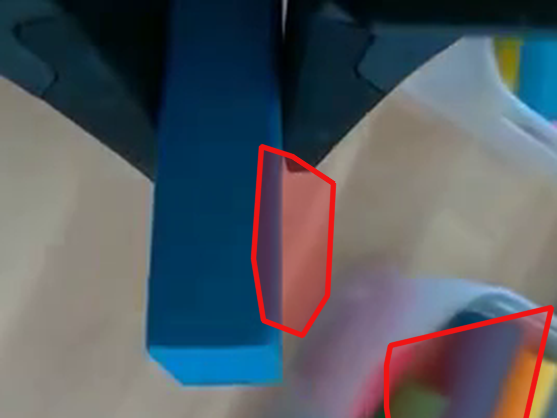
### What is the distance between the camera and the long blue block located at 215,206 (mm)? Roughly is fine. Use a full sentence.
Seen from the camera, the long blue block located at 215,206 lies at a depth of 76 mm.

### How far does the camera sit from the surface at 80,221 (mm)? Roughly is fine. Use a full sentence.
The surface at 80,221 lies at roughly 251 mm from the camera.

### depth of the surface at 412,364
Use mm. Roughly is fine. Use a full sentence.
Seen from the camera, the surface at 412,364 lies at a depth of 304 mm.

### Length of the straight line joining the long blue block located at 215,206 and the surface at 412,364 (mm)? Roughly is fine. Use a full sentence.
The direct distance between the long blue block located at 215,206 and the surface at 412,364 works out to 249 mm.

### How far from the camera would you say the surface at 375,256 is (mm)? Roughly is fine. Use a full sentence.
Along the camera's viewing axis, the surface at 375,256 is 298 mm out.

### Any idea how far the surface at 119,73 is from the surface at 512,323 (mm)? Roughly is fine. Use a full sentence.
The direct distance between the surface at 119,73 and the surface at 512,323 works out to 266 mm.

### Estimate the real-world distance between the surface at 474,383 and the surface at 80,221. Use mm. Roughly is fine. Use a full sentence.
In the real scene, the surface at 474,383 and the surface at 80,221 are separated by 181 mm, point to point.

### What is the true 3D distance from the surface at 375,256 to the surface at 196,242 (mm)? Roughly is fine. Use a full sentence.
In the real scene, the surface at 375,256 and the surface at 196,242 are separated by 230 mm, point to point.

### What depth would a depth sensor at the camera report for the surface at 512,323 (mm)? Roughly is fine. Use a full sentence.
In this image, the depth of the surface at 512,323 is roughly 298 mm.

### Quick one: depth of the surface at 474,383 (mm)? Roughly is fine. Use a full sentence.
The z-distance from the camera to the surface at 474,383 is 292 mm.

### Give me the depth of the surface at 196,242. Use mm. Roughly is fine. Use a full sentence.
As far as I can tell, the surface at 196,242 is 74 mm from the camera.

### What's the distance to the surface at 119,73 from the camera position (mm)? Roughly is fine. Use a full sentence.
Relative to the camera, the surface at 119,73 sits at a depth of 72 mm.

